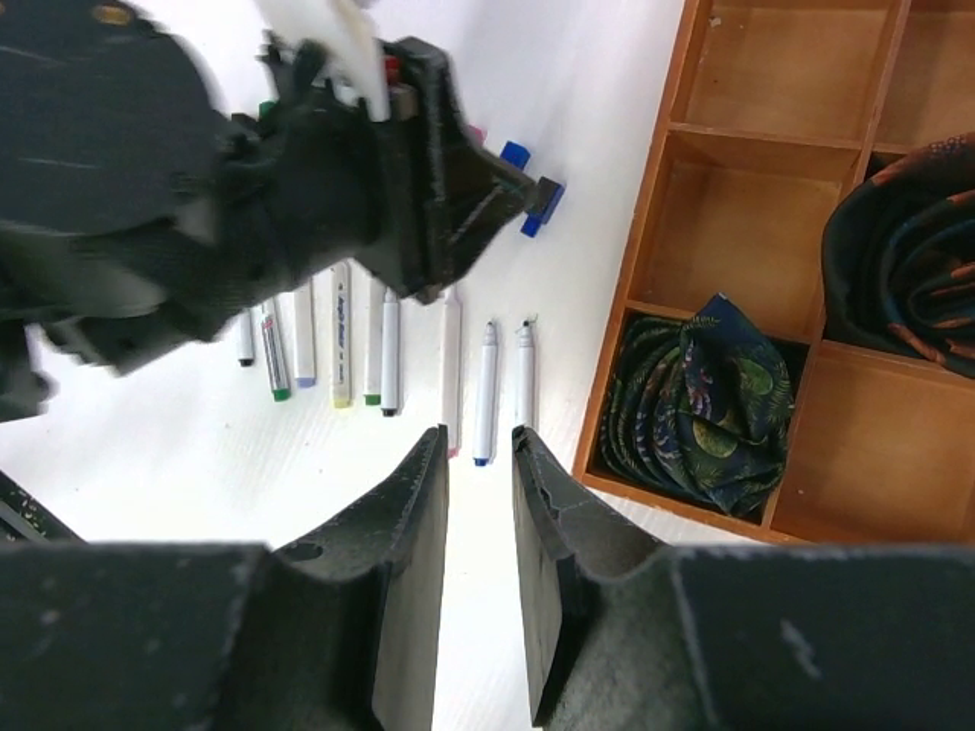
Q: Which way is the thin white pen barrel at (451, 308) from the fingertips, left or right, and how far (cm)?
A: Left 1.9 cm
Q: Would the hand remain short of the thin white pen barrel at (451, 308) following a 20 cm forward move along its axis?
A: No
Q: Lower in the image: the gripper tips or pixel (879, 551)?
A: Pixel (879, 551)
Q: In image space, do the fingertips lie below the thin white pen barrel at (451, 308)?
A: Yes
